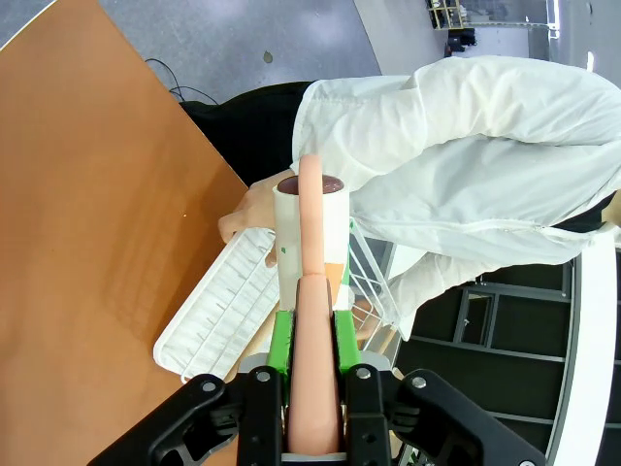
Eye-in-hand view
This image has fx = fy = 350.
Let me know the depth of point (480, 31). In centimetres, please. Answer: 470.4 cm
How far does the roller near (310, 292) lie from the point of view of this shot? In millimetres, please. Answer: 146 mm
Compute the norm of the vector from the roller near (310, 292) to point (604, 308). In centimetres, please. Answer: 522.4 cm
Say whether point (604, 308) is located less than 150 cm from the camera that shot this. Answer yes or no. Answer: no
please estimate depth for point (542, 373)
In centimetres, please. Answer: 370.2 cm
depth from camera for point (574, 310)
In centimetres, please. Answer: 378.3 cm
